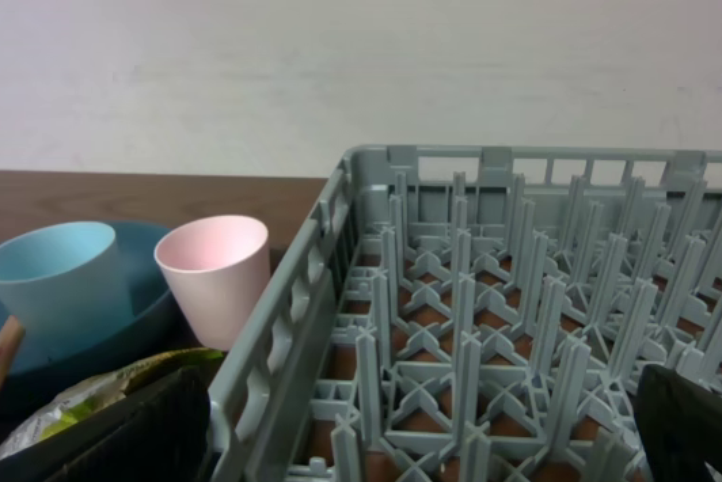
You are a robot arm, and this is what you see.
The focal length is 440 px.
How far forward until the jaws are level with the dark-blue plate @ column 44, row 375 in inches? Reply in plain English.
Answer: The along-axis distance from the fingertips to the dark-blue plate @ column 44, row 375 works out to 5.2 in.
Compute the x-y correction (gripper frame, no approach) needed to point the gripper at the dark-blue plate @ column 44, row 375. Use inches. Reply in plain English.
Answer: The sideways and vertical offset from the gripper's axis to the dark-blue plate @ column 44, row 375 is 8.7 in to the left and 4.3 in down.
